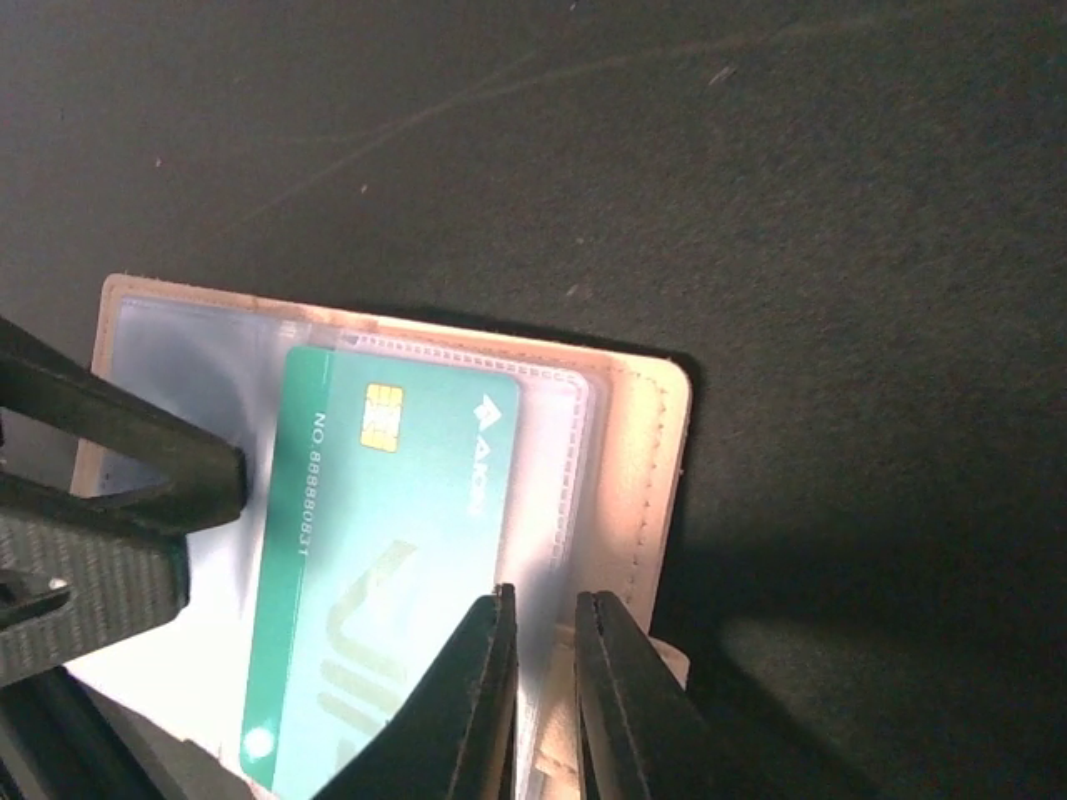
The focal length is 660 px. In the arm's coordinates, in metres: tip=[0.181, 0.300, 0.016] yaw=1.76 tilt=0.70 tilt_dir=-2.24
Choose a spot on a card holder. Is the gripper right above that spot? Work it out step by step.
Card holder: pixel (617, 550)
Spot straight below the gripper: (545, 629)
Error right in the image: about 0.009 m
Error up in the image: about 0.011 m
Image right, in the arm's axes = (cos(yaw), sin(yaw)) = (cos(1.76), sin(1.76)) = (-0.188, 0.982)
Image up, in the arm's axes = (-sin(yaw), cos(yaw)) = (-0.982, -0.188)
Move = error right * image right + error up * image up = 0.009 * (-0.188, 0.982) + 0.011 * (-0.982, -0.188) = (-0.012, 0.007) m
Target = tip + move = (0.181, 0.300) + (-0.012, 0.007) = (0.169, 0.307) m
Distance to move = sqrt((-0.012)^2 + 0.007^2) = 0.014 m
Lined up (within 0.02 m)? 0.014 < 0.02, so yes
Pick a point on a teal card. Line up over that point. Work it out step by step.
Teal card: pixel (390, 475)
Spot straight below the gripper: (545, 629)
Error right in the image: about -0.028 m
Error up in the image: about 0.023 m
Image right, in the arm's axes = (cos(yaw), sin(yaw)) = (cos(1.76), sin(1.76)) = (-0.188, 0.982)
Image up, in the arm's axes = (-sin(yaw), cos(yaw)) = (-0.982, -0.188)
Move = error right * image right + error up * image up = -0.028 * (-0.188, 0.982) + 0.023 * (-0.982, -0.188) = (-0.017, -0.032) m
Target = tip + move = (0.181, 0.300) + (-0.017, -0.032) = (0.164, 0.268) m
Distance to move = sqrt((-0.017)^2 + (-0.032)^2) = 0.036 m
Lined up before the move (within 0.02 m)? 0.036 >= 0.02, so no
